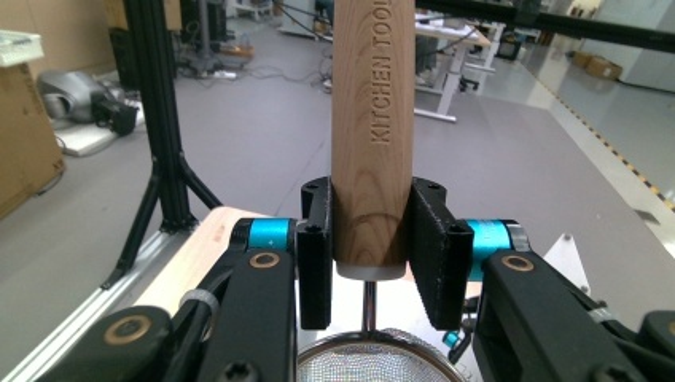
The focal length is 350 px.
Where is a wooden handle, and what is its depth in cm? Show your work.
Position in the image: (373, 48)
Endpoints: (333, 139), (411, 140)
Size in the image = √((411 - 333)² + (140 - 139)²) = 78 px
Actual size ≈ 2.2 cm
Distance = focal length × actual size / size in the image = 350 × 2.2 / 78 = 9.9 cm
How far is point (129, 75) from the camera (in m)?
2.506
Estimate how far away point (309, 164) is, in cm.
198.6
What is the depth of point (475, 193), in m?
1.980
